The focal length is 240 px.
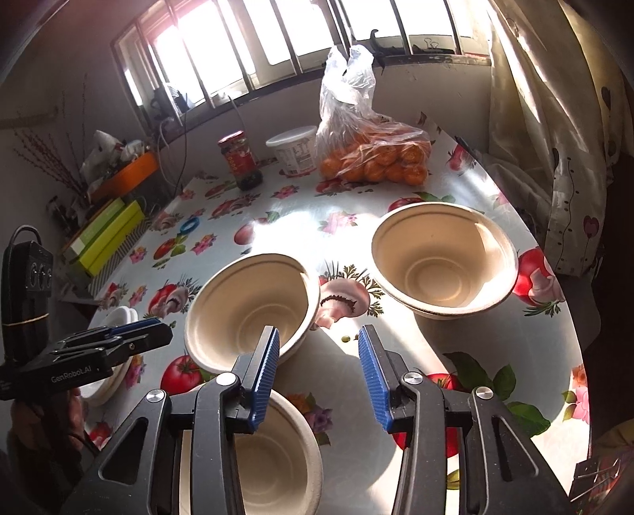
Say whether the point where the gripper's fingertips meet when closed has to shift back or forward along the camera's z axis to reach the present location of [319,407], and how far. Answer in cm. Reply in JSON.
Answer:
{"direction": "forward", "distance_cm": 3.7}

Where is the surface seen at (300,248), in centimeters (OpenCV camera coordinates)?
(-2.0, -2.7, 31.2)

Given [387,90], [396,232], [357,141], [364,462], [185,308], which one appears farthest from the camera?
[387,90]

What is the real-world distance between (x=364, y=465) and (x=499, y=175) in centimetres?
60.4

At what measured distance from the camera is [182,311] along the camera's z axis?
292 millimetres

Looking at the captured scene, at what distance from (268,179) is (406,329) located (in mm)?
482

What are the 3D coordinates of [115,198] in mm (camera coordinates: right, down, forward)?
(-647, -227, 561)

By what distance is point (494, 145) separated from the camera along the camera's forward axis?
0.435m

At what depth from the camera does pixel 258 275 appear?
244 millimetres

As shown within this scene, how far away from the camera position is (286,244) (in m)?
0.328

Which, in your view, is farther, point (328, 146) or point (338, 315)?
point (328, 146)

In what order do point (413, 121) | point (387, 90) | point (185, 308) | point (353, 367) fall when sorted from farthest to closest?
point (413, 121) > point (387, 90) > point (185, 308) > point (353, 367)

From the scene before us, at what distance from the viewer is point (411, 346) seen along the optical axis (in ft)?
0.587

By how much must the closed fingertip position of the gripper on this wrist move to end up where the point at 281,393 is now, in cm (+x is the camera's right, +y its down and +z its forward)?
(-3.1, 6.7, 5.4)

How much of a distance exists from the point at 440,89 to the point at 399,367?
637mm

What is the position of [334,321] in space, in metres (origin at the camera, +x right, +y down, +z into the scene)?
(0.016, 0.047, 0.220)

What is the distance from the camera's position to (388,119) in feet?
1.291

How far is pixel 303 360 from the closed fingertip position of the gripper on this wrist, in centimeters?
8.3

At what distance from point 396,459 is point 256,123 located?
2.385ft

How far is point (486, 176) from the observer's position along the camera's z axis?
26.3cm

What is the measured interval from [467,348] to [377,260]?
0.105 meters

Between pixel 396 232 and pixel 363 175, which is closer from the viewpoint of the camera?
pixel 396 232

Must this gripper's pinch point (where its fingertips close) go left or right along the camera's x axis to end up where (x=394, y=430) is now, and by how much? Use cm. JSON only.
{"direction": "right", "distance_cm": 2.4}

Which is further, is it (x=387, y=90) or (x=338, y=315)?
(x=387, y=90)

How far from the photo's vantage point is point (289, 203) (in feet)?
1.357

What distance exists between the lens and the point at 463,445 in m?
0.052

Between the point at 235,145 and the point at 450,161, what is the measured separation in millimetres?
432
